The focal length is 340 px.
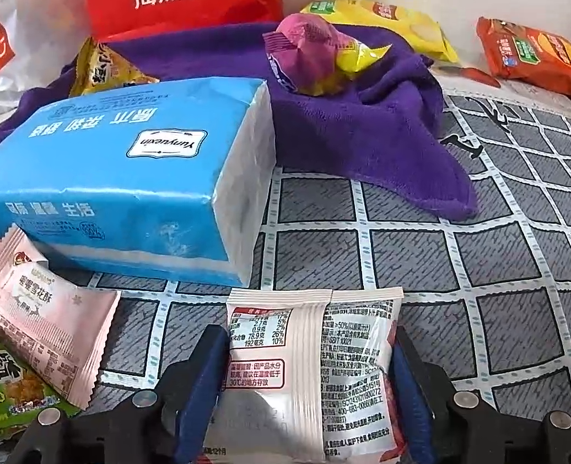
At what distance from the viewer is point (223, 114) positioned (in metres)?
0.122

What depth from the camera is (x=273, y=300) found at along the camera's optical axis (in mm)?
123

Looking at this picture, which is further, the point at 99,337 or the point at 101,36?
the point at 101,36

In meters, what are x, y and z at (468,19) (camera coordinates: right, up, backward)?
(0.246, 0.301, -0.353)

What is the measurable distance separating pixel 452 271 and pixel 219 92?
0.126m

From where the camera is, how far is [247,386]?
9.7 cm

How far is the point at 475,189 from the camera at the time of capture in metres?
0.166

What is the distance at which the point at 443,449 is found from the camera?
0.058 m

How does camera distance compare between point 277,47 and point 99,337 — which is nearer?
point 99,337

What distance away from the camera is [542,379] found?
95 mm

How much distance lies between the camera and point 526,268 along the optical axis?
0.424 feet

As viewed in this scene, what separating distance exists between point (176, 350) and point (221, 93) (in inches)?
4.13

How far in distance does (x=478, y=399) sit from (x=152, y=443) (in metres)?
0.080

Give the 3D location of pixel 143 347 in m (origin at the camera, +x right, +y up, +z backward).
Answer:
(-0.057, -0.045, -0.121)

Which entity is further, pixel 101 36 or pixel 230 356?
pixel 101 36

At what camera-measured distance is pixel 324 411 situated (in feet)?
0.296

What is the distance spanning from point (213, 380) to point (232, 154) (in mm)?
71

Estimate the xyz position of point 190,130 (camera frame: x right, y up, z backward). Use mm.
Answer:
(-34, 36, -115)

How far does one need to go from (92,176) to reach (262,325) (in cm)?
8.0

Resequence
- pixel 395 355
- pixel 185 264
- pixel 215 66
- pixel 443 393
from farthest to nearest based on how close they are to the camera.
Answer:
pixel 215 66 > pixel 185 264 > pixel 395 355 > pixel 443 393

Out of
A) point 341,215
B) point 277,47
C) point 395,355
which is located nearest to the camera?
point 395,355

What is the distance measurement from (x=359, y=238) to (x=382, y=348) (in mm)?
61

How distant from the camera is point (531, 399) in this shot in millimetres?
91
